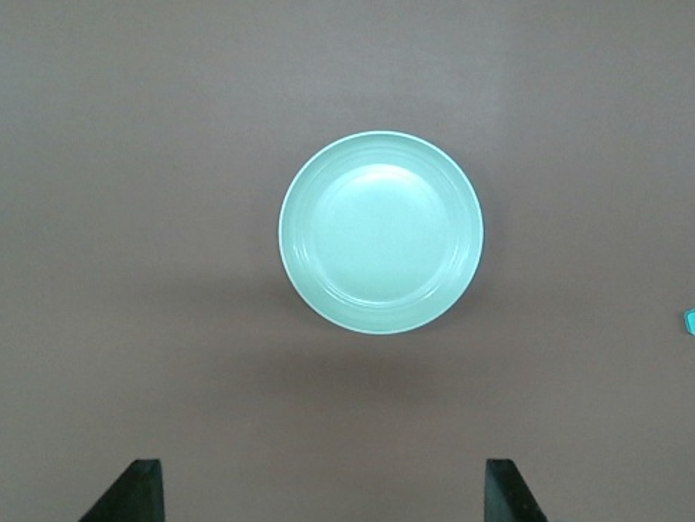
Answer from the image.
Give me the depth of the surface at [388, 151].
529mm

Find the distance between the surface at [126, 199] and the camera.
554mm

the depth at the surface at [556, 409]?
577mm

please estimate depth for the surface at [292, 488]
598mm

